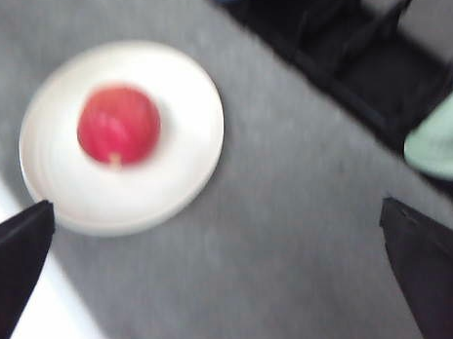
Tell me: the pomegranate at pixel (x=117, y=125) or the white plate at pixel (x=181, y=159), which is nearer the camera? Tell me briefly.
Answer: Going with the pomegranate.
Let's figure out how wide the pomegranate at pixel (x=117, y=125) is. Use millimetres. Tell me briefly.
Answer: Roughly 73 millimeters.
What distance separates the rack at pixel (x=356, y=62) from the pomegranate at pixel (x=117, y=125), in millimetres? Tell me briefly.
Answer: Just about 267 millimeters.
